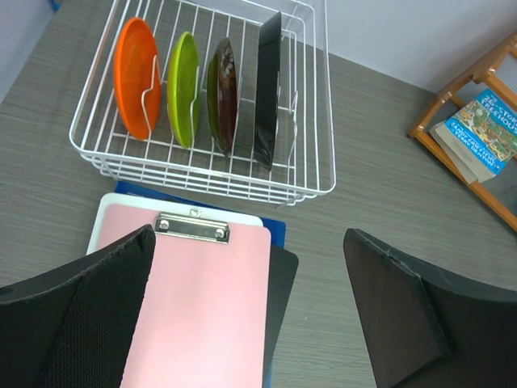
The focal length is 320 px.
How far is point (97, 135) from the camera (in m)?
0.443
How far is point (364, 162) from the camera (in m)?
0.573
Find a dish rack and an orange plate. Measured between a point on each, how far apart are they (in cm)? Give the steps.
Dish rack: at (302, 174), depth ≈ 52.5 cm
Orange plate: at (137, 48), depth ≈ 38.6 cm
Gap in the image plane ≈ 26.4 cm
Depth gap = 52.5 - 38.6 = 13.9 cm
Straight-line distance = √(gap in the image plane² + depth gap²) = √(26.4² + 13.9²) = 29.8 cm
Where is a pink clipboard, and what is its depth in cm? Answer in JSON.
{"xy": [199, 335], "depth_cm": 37.3}
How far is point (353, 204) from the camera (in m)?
0.533
